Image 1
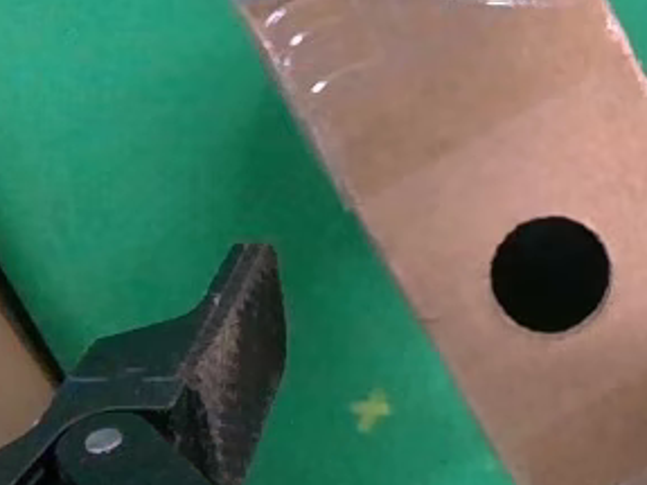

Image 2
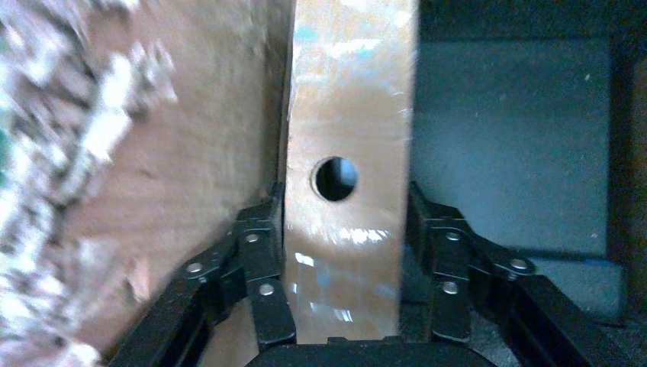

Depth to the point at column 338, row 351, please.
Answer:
Around 74 millimeters.
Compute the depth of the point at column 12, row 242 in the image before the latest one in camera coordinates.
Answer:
I'd estimate 375 millimeters.
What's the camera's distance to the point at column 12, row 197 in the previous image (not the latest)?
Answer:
Roughly 374 millimeters from the viewpoint.
